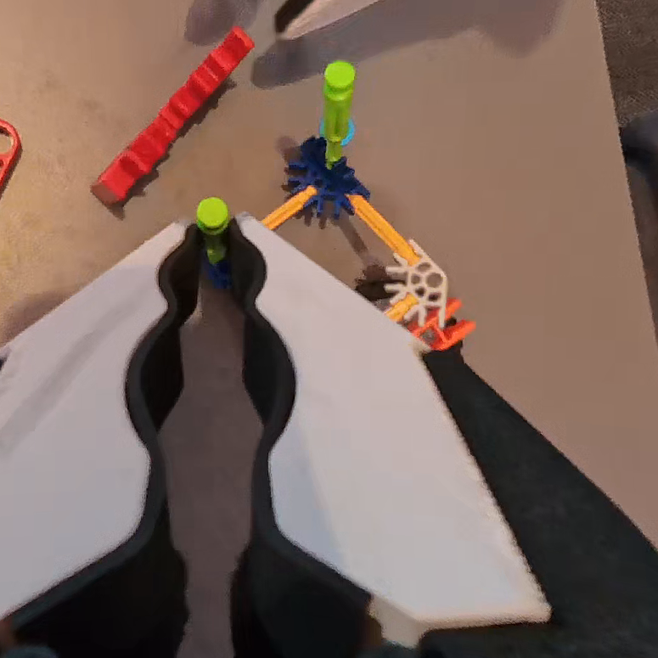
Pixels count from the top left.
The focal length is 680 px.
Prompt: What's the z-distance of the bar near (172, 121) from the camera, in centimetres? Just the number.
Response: 15.7

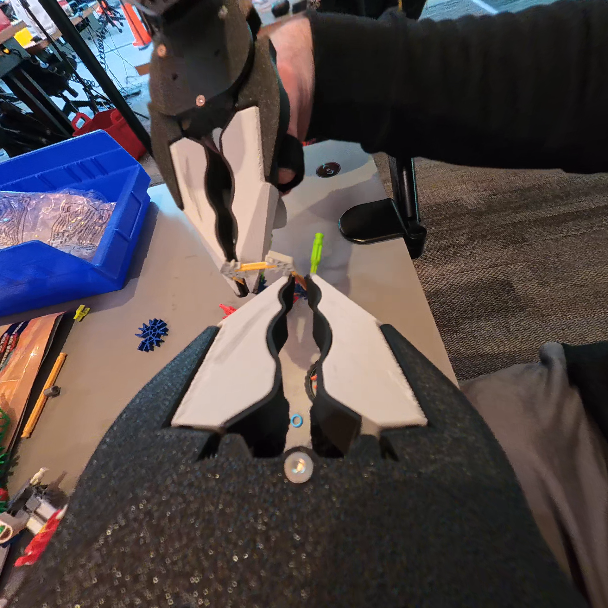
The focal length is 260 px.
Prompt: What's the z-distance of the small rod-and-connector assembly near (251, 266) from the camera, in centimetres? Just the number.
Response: 14.3

